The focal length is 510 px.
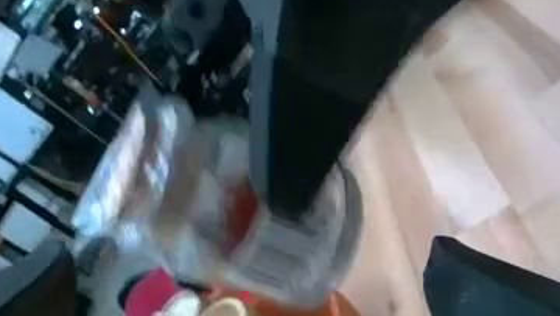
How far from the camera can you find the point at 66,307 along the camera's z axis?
3.53 inches

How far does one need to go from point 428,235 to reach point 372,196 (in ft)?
0.293

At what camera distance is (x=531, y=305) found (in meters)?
0.080

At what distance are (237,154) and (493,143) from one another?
1.110ft

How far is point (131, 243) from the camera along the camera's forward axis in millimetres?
110

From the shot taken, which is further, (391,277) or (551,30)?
(551,30)

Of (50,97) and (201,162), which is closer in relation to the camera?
(201,162)

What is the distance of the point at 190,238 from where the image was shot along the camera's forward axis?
113 mm

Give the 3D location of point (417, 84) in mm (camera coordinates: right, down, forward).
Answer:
(137, -74, 545)

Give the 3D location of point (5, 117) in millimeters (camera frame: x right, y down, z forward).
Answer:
(-2218, -333, 3800)

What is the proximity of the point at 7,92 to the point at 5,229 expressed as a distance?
113.5cm

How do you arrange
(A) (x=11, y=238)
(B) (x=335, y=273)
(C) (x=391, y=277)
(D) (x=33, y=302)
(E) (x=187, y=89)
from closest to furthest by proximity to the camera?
1. (D) (x=33, y=302)
2. (B) (x=335, y=273)
3. (E) (x=187, y=89)
4. (C) (x=391, y=277)
5. (A) (x=11, y=238)

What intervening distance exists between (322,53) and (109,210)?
0.206ft

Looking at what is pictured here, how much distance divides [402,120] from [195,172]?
0.436 m

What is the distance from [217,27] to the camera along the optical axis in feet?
0.608

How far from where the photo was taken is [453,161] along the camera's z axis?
1.413ft

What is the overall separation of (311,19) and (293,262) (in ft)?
0.195

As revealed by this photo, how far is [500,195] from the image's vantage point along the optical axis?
0.372 m

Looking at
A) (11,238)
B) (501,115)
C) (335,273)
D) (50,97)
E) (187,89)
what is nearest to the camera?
(335,273)

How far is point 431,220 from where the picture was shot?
1.325 feet

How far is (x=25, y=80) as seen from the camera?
383.5 centimetres

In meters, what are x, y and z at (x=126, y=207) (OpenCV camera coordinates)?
(-0.034, 0.011, 0.107)

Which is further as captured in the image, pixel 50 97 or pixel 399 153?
pixel 50 97
